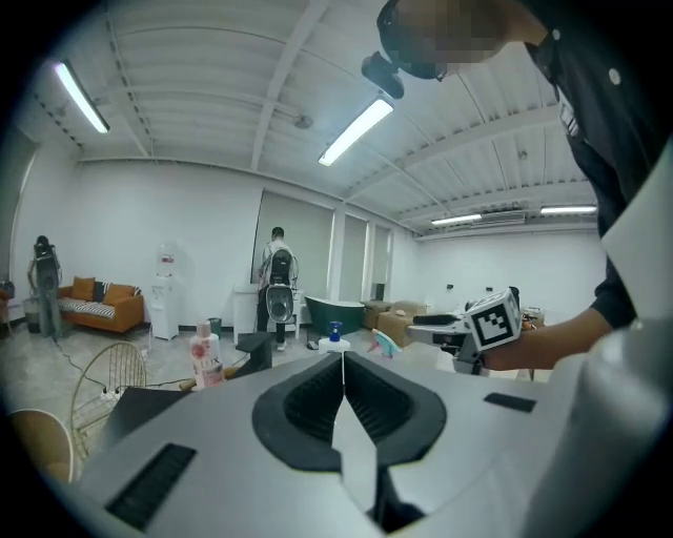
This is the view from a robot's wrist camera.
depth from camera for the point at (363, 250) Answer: Close to 3.83 metres.
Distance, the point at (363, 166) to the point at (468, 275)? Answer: About 3.82 metres apart.
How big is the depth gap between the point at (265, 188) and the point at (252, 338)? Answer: Roughly 2.22 metres.
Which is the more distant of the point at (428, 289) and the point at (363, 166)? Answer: Probably the point at (428, 289).
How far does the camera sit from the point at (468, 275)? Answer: About 3.56 metres.
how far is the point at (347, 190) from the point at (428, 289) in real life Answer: 3.73 metres or so.
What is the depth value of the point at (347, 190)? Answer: Somewhere near 3.13 metres.
